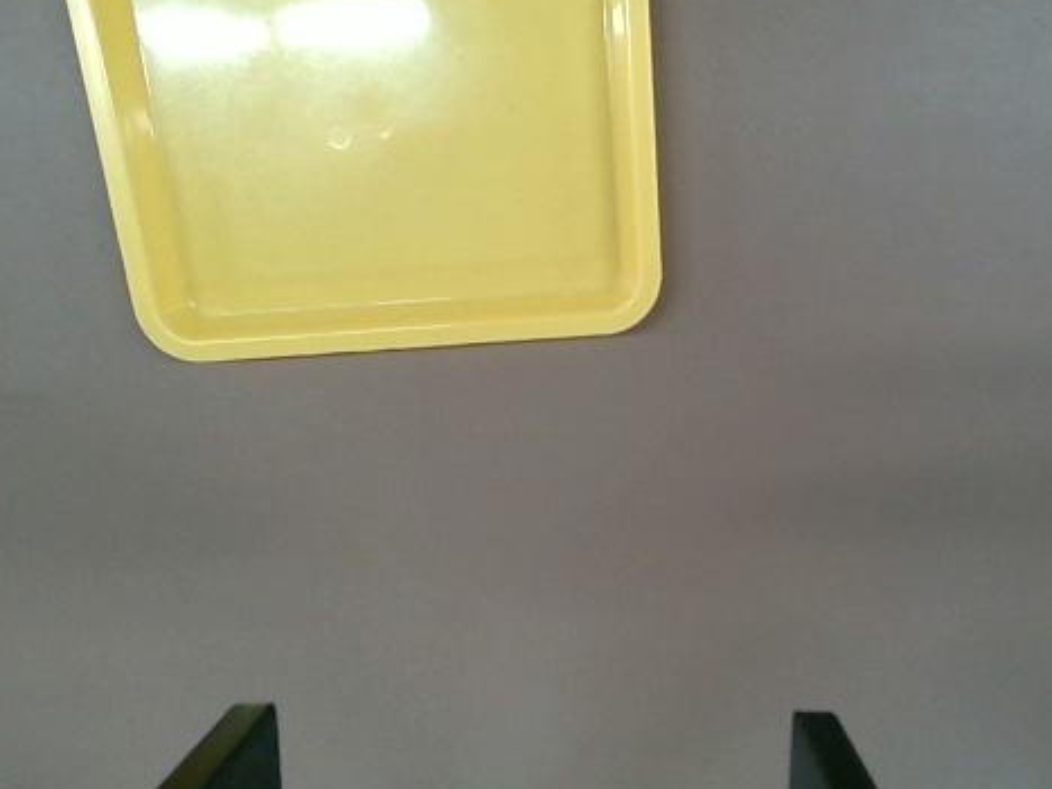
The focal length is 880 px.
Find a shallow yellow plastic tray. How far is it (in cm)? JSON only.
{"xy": [372, 102], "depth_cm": 54.0}
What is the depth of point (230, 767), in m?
0.129
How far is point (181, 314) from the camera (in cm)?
56.6
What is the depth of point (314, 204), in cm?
55.7
